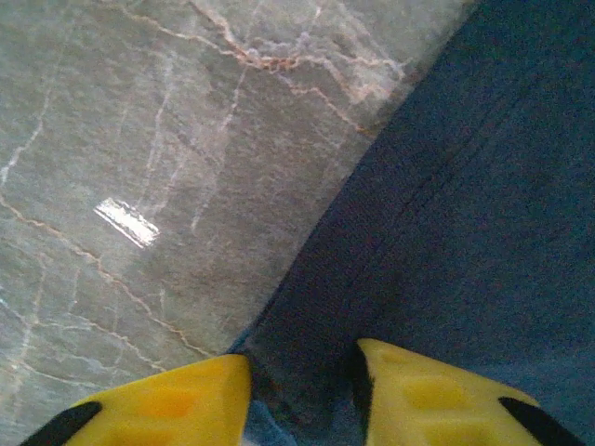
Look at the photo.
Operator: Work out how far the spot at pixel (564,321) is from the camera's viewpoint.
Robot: About 8.9 cm from the camera.
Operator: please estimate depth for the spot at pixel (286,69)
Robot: About 7.0 cm from the camera.
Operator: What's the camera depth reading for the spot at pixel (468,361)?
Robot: I'd estimate 9.1 cm.
